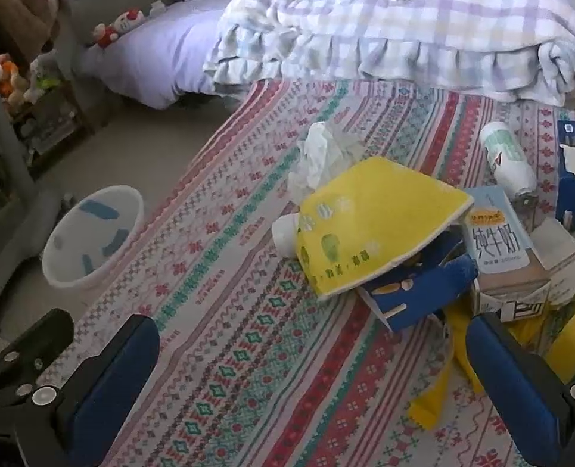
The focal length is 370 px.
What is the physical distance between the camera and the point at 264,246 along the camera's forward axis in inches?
13.50

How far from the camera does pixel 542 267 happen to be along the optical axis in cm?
18.6

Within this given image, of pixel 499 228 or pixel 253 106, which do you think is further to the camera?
pixel 253 106

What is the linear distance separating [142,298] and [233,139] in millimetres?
260

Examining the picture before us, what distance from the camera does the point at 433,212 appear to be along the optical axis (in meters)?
0.208

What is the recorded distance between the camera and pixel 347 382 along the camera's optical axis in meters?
0.234

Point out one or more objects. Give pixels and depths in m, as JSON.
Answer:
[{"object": "yellow paper bowl", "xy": [372, 234], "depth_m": 0.216}, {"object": "white bottle", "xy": [509, 156], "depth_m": 0.281}, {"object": "white bin", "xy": [95, 237], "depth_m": 0.543}, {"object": "bed", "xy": [372, 19], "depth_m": 0.412}, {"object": "milk carton", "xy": [497, 252], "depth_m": 0.208}, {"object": "patterned tablecloth", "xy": [253, 389], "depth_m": 0.249}]

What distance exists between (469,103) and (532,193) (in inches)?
7.74

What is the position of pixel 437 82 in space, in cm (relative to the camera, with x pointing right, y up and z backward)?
(18.0, 18.2, -39.2)

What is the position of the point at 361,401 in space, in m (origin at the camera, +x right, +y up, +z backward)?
(0.047, -0.112, -0.222)

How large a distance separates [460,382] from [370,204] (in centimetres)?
13.3

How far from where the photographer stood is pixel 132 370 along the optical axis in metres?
0.092

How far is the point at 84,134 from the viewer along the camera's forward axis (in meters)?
1.632

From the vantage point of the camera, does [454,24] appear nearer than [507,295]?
No

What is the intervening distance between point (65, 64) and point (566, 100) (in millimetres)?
1930

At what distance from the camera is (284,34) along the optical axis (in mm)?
526

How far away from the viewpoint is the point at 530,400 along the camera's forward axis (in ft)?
0.214

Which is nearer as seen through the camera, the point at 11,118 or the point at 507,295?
the point at 507,295
